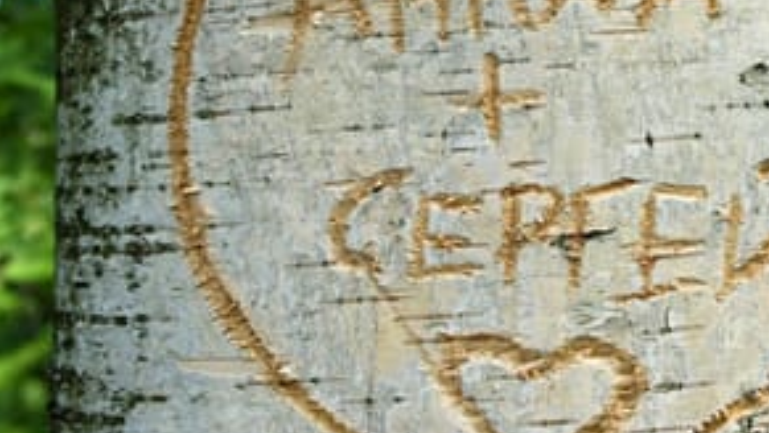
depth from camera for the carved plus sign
Around 70.5 centimetres

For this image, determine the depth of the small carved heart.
Around 70.3 centimetres

